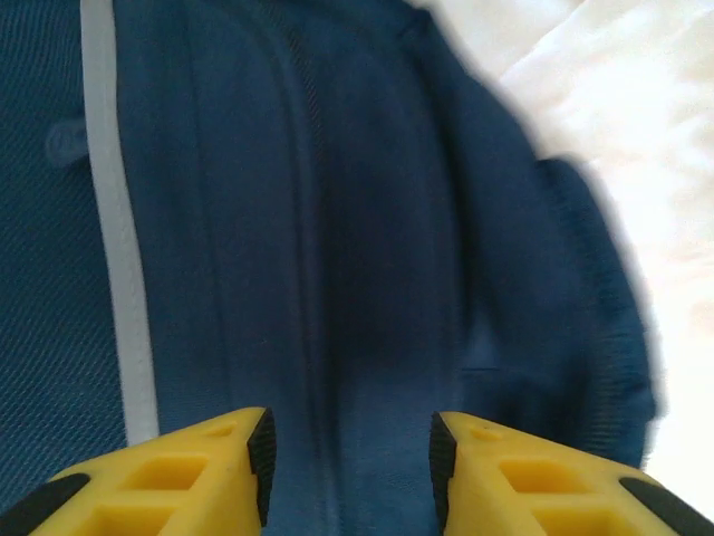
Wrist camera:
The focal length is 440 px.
Need to move the gripper away from the white reflective strip at (x=107, y=206) — which way sideways should it go?
Answer: Right
Toward the white reflective strip at (x=107, y=206), how far does the bag at (x=373, y=237) need to go in each camera direction: left/right, up/down, forward/back? [millimeters] A rough figure will do.
Answer: 101 mm left, 11 mm up, 10 mm back
